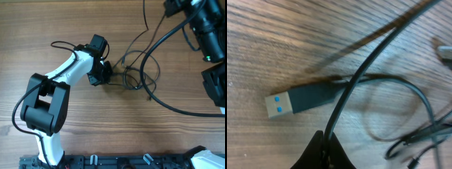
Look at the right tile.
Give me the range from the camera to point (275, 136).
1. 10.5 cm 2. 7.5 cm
1. 10.5 cm
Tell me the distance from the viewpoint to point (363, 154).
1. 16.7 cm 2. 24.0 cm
1. 16.7 cm
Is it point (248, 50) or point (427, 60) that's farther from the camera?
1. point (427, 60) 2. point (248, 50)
1. point (427, 60)
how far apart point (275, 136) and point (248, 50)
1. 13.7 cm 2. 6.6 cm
2. 6.6 cm
